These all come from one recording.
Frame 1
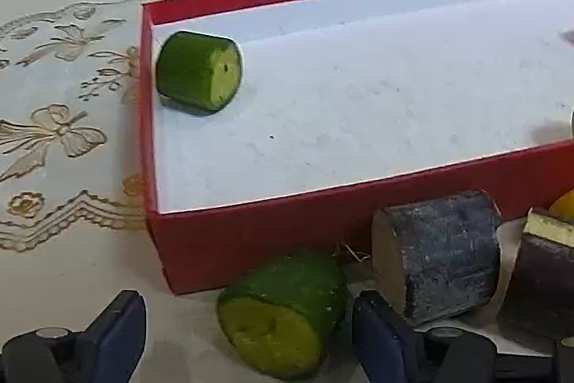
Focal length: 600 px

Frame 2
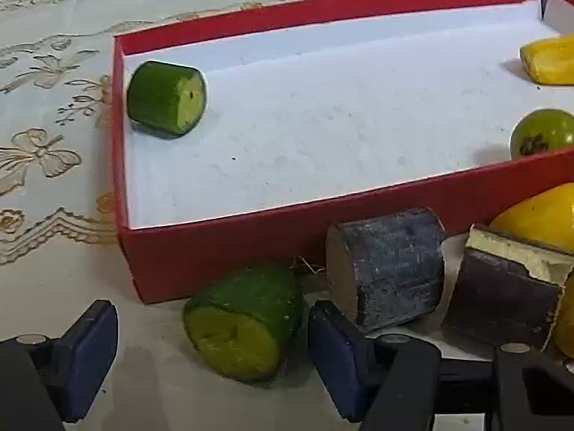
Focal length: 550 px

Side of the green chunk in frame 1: left.
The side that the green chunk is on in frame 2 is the left.
